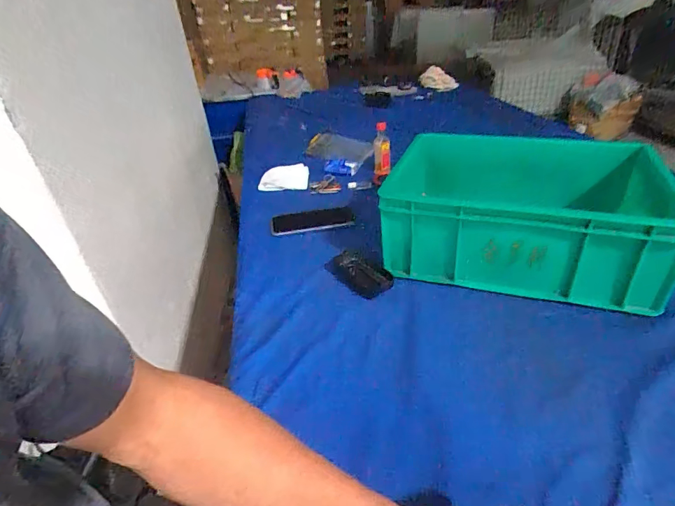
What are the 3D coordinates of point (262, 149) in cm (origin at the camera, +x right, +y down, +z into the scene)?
(-27.2, -38.6, 153.1)

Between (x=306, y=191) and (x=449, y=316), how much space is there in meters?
0.47

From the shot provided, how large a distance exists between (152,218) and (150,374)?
886 mm

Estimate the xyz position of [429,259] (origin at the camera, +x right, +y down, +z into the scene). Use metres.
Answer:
(0.143, 0.010, 0.605)

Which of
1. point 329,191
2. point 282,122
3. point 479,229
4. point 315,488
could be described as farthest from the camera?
point 282,122

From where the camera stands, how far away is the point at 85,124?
80.0 centimetres

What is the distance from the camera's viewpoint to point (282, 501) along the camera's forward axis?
1.019 ft

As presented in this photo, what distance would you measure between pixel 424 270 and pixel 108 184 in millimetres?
797

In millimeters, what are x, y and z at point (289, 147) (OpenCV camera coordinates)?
(-152, -346, 1331)

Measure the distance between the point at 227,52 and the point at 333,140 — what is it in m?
1.39

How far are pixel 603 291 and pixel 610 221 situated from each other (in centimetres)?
10.8

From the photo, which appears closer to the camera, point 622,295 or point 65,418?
point 65,418

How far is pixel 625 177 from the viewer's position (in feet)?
2.33

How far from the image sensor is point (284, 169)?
97.8 centimetres

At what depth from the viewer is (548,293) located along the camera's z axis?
55.4 centimetres

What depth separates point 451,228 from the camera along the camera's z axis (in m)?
0.56

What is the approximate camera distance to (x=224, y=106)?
1.70 m

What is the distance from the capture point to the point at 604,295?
1.723ft

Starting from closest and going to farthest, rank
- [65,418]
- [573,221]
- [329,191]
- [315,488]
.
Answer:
[65,418]
[315,488]
[573,221]
[329,191]

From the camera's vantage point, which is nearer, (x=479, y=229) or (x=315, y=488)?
(x=315, y=488)

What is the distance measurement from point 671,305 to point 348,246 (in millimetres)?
477

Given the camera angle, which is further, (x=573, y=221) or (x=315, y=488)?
(x=573, y=221)

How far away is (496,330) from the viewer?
22.14 inches
